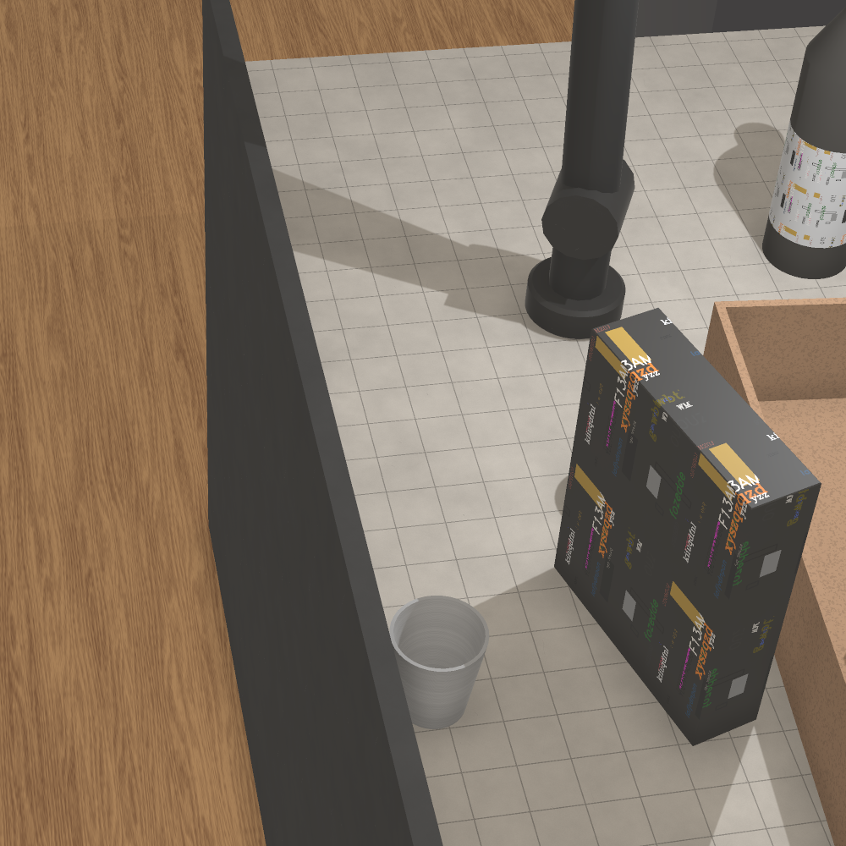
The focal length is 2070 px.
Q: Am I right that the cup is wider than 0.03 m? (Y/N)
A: Y.
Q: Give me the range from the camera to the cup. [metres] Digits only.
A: 1.64
